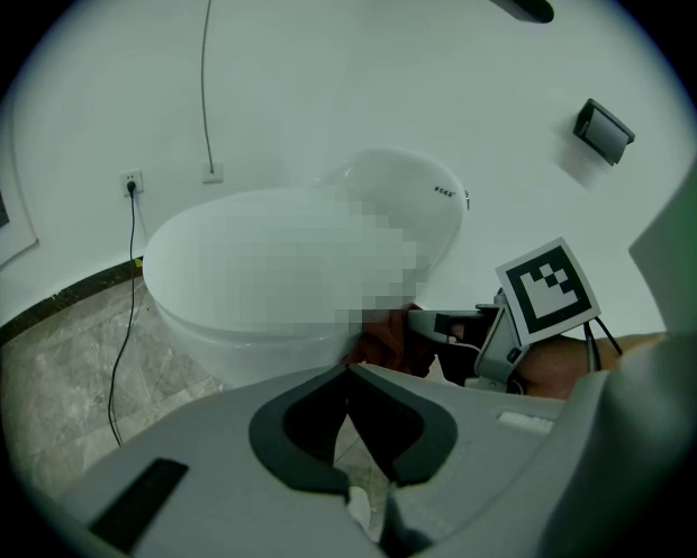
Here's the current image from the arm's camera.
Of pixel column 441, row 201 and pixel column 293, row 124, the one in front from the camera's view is pixel column 441, row 201.
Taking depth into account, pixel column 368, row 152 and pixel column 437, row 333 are 48cm apart.
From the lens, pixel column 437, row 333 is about 16cm away.
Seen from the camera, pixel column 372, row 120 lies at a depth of 63cm.
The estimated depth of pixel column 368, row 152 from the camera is 41cm.
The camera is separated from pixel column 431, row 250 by 32cm.
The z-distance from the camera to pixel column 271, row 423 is 5cm.
